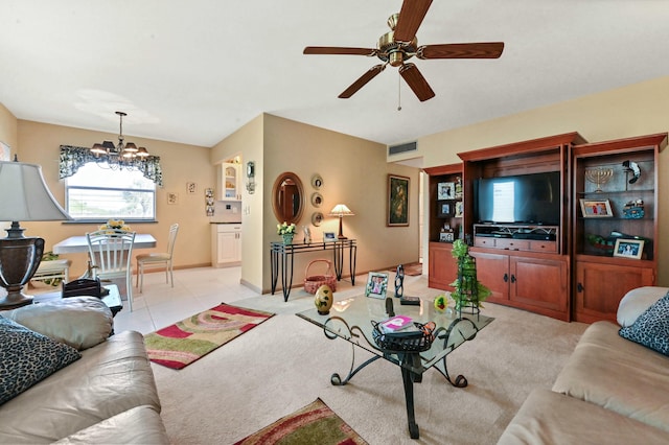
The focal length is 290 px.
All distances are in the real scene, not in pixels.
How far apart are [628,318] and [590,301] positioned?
1617 millimetres

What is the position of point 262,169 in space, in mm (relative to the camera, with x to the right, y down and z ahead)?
(-1005, -741, 4074)

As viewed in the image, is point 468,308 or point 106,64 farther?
point 106,64

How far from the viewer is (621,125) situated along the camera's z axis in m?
3.18

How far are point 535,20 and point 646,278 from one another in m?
2.51

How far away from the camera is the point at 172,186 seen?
5734 mm

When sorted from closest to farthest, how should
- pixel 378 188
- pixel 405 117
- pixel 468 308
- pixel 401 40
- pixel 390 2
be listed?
pixel 401 40 < pixel 390 2 < pixel 468 308 < pixel 405 117 < pixel 378 188

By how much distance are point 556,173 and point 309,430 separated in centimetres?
363

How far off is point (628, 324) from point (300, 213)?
3.67 meters

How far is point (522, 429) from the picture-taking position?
3.22 feet

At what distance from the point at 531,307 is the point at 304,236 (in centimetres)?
309

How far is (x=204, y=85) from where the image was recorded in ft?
10.4

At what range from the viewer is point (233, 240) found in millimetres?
6254

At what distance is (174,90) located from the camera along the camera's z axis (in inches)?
131

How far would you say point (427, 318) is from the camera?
2.04 m

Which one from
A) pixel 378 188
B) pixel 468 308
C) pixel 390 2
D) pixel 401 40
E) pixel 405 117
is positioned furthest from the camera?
pixel 378 188

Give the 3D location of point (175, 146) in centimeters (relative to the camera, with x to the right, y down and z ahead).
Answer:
(-315, -150, 573)

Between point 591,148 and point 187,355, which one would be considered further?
point 591,148

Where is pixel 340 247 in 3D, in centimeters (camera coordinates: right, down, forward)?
(10, 42, 495)

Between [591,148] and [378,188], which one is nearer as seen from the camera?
[591,148]

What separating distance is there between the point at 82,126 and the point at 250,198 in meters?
3.09

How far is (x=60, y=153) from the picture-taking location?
4.64 metres

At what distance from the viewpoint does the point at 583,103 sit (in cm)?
342
